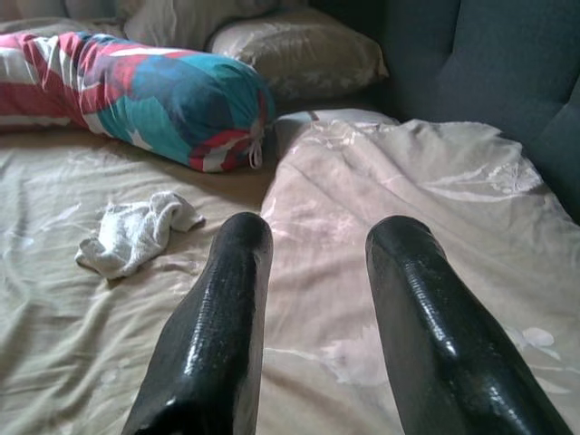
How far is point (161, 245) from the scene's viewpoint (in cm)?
52.6

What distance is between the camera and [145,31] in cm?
90.2

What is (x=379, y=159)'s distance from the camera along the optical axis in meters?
0.478

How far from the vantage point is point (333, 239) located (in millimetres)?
376

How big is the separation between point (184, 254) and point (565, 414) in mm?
450

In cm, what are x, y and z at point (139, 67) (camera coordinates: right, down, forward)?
(-26.6, -26.0, 62.3)

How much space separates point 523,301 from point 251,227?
11.06 inches

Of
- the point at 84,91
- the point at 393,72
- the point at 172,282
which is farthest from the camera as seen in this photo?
the point at 393,72

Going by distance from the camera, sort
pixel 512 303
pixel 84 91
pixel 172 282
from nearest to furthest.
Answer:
pixel 512 303 → pixel 172 282 → pixel 84 91

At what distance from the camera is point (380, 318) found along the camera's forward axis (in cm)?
9.6

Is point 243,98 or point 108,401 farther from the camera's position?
point 243,98

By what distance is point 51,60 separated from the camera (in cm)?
73.1

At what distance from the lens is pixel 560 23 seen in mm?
438

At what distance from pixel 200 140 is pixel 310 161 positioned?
205mm

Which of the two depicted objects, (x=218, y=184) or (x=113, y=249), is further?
(x=218, y=184)

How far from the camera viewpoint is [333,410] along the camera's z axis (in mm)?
238

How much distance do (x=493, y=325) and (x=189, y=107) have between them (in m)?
0.578

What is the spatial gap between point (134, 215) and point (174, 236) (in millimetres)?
78

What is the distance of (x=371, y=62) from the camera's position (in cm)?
81.6

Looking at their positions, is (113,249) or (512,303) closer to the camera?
(512,303)

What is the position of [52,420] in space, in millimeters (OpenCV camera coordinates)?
(-234, 197, 349)

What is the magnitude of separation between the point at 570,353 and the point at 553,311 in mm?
37

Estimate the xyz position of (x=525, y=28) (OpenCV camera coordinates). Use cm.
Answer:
(31.3, -25.3, 48.1)
